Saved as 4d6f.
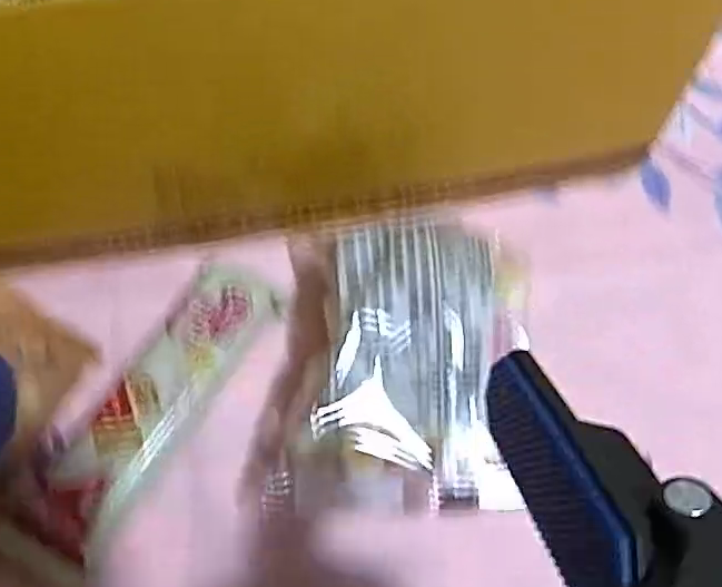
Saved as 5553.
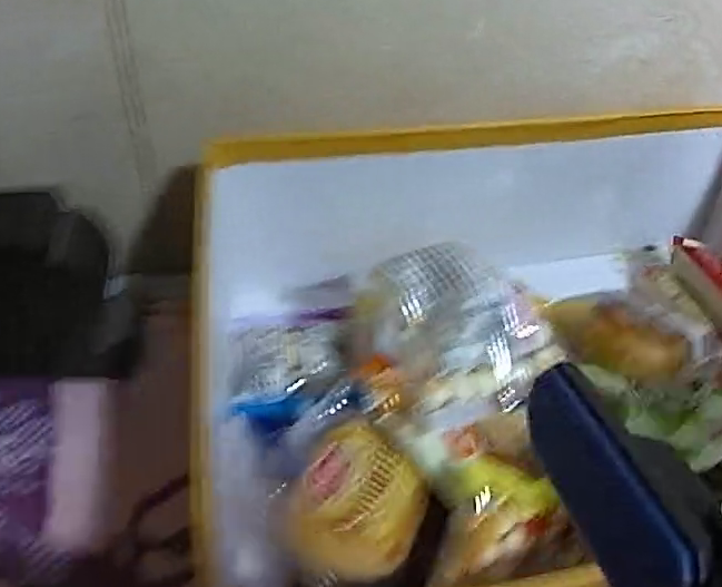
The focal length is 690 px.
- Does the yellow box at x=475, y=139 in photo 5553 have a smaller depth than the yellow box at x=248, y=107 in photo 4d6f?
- No
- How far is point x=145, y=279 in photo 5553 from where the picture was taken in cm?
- 42 centimetres
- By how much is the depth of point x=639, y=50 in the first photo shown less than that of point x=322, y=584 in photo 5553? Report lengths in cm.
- 6 centimetres
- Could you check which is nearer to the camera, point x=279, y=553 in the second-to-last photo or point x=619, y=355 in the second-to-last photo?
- Point x=279, y=553 in the second-to-last photo
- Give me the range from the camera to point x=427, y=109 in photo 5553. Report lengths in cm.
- 36 centimetres
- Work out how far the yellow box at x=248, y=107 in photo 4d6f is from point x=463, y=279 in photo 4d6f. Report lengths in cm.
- 8 centimetres
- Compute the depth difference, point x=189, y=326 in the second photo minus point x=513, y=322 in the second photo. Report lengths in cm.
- 9 centimetres
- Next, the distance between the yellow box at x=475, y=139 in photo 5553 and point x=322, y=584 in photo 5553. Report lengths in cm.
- 22 centimetres
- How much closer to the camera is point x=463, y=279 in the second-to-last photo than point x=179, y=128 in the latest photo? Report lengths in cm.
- 15 centimetres
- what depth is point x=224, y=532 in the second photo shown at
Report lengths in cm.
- 24 centimetres
